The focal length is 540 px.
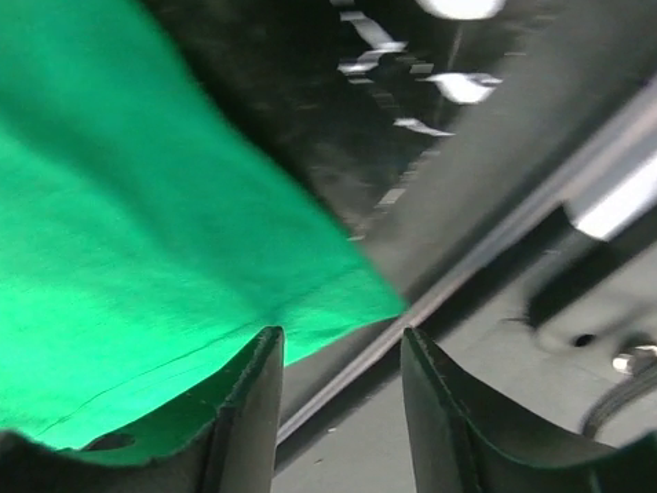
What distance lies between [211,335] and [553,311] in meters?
0.098

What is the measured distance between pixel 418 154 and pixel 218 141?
0.044 metres

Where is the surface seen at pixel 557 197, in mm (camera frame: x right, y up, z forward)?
(61, 13, 142)

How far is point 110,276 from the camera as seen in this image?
0.144 metres

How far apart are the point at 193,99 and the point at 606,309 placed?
0.114 metres

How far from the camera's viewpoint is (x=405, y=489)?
23.0cm

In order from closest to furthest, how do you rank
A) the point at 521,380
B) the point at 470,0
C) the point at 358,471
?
the point at 470,0, the point at 521,380, the point at 358,471

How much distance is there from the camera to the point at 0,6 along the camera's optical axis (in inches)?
3.92

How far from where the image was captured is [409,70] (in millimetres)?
107

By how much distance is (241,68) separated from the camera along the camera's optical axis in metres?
0.108

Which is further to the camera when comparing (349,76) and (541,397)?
(541,397)

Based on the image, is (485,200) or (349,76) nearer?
(349,76)

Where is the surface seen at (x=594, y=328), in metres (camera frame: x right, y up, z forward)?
(0.073, -0.022, 0.144)

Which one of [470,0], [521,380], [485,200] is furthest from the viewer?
[521,380]

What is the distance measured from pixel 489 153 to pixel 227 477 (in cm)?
10.1

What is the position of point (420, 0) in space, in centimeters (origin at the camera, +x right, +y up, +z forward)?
(1.7, 4.4, 9.8)

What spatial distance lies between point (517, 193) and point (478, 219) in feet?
0.042

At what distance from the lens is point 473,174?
14.4 cm

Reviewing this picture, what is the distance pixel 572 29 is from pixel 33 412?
204 mm

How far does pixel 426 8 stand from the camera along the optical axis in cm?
9.9

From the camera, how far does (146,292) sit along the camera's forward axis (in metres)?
0.149

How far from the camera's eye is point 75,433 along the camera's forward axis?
199 mm

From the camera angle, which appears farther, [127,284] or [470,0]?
[127,284]
